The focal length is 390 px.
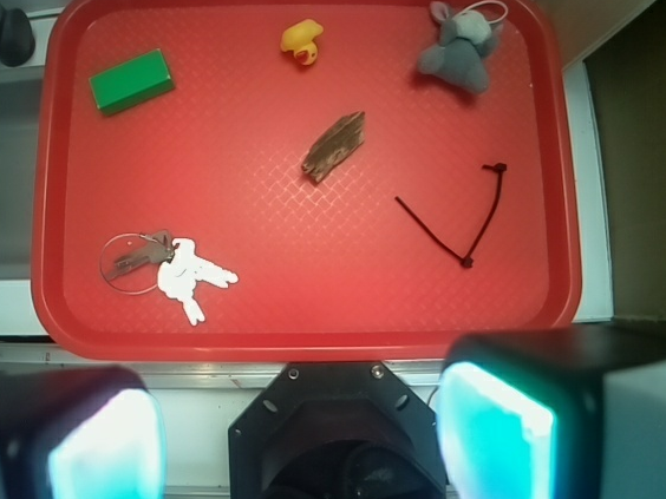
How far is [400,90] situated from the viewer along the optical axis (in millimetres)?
313

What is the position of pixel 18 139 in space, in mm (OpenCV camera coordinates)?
(-249, -88, 278)

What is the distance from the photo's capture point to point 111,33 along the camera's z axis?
0.959 ft

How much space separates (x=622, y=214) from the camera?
0.315m

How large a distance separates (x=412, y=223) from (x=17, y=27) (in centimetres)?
35.1

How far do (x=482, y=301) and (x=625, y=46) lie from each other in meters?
0.232

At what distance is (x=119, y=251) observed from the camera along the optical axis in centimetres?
27.8

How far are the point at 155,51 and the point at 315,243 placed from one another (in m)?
0.193

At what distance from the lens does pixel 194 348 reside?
268 mm

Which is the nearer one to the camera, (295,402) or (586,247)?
(295,402)

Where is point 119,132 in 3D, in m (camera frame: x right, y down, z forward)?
(-0.164, -0.091, 0.286)

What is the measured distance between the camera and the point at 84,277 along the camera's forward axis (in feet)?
0.895

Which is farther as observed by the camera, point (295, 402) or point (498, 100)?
point (498, 100)

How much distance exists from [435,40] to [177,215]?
0.249 meters

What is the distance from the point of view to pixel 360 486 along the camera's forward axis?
0.179 metres

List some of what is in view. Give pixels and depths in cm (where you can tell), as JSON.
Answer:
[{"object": "green block", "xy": [131, 80], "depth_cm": 28.1}, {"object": "red tray", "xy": [299, 336], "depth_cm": 28.5}, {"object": "yellow duck", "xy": [301, 41], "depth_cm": 29.2}, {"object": "grey plush toy", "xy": [458, 46], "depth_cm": 28.1}, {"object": "black cord", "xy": [468, 262]}]

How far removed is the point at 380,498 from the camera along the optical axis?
18.0cm
